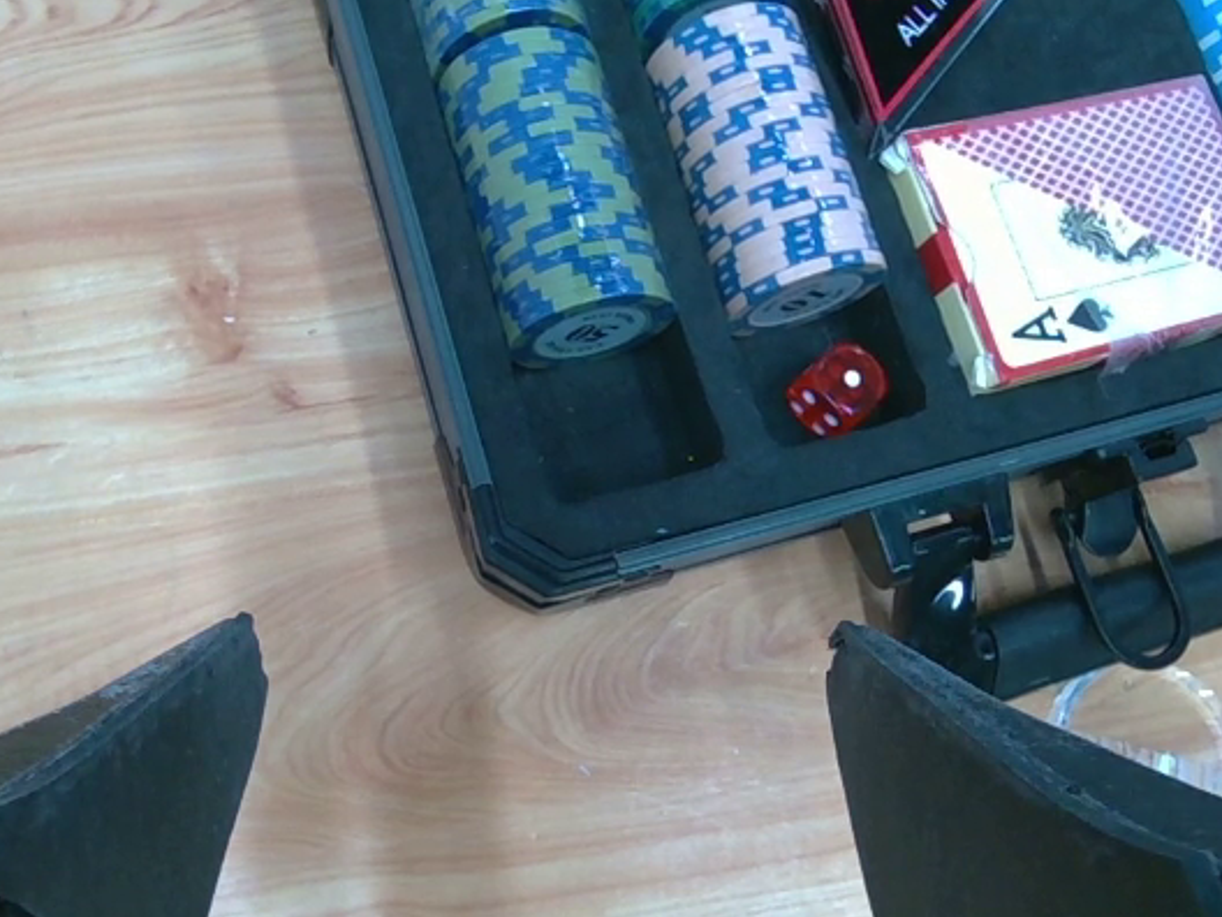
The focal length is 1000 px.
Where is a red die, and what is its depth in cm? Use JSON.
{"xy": [841, 390], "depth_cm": 23.6}
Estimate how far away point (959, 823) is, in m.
0.104
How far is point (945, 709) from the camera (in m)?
0.109
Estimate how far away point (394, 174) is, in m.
0.226
